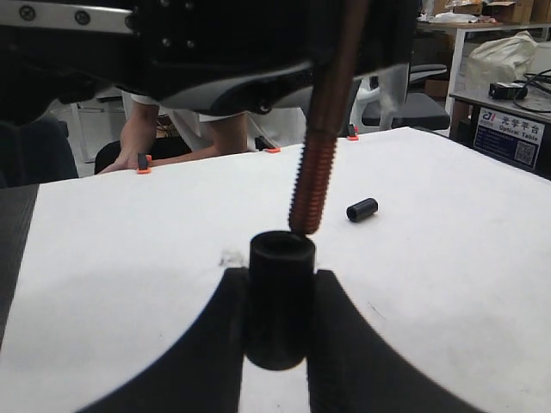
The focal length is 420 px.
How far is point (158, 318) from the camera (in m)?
0.312
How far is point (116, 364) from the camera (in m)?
0.273
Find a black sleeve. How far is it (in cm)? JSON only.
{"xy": [282, 297], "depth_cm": 10.1}
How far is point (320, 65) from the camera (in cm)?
9.7
